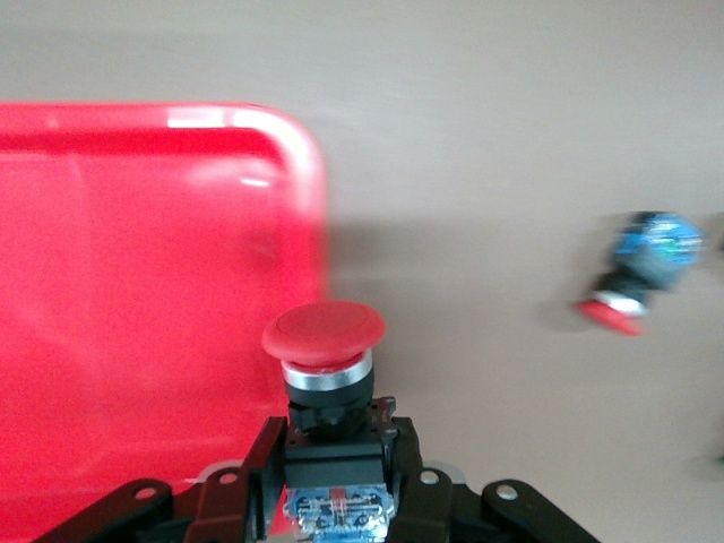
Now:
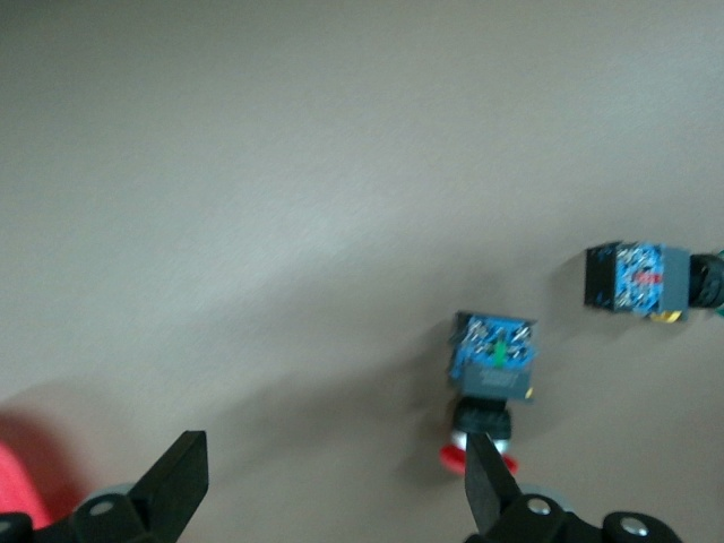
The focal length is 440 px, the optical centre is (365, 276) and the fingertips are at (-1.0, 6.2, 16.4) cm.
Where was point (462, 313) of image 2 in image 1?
[647, 212]
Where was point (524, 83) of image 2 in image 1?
out of view
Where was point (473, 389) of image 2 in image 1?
[636, 265]
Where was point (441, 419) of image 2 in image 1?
[582, 282]
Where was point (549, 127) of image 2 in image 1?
out of view
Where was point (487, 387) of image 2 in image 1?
[645, 269]
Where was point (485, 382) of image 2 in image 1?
[645, 266]
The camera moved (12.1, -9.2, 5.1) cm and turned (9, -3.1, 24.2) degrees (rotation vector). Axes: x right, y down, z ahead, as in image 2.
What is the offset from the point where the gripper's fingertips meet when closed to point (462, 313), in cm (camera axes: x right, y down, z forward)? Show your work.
Same point in image 1: (647, 212)
Lens distortion: small
Corrected for the turn = (647, 212) rotated by (-9, 3.1, -24.2) degrees = (634, 164)
Parallax in x = 634 - 462 = 172 px
Pixels from centre = 634 - 365 = 269 px
Depth = (focal length * move right - pixels from centre * move ahead) / parallax = (440 * 12.1 - 269 * 5.1) / 172 = (5324 - 1371.9) / 172 = 3952.1 / 172 = 23.0 cm
Right of the camera = (x - centre x) * depth / focal length = (462 - 365) * 23.0 / 440 = 5.1 cm
Down from the camera = (y - centre y) * depth / focal length = (313 - 276) * 23.0 / 440 = 1.9 cm
Offset = (right, down, depth) - fingertips = (5.1, 1.9, 23.0) - (-1.0, 6.2, 16.4) = (6.1, -4.3, 6.6) cm
Would the fingertips close on that exact spot? no
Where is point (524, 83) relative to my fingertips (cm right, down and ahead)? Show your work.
Same point in image 1: out of view, so can't triangulate
Depth by eye ≈ 24.1 cm
Right of the camera ≈ 8.8 cm
Down from the camera ≈ -10.7 cm
Offset = (right, down, depth) - fingertips = (8.8, -10.7, 24.1) - (-1.0, 6.2, 16.4) = (9.8, -16.9, 7.7) cm
Would the fingertips close on that exact spot? no
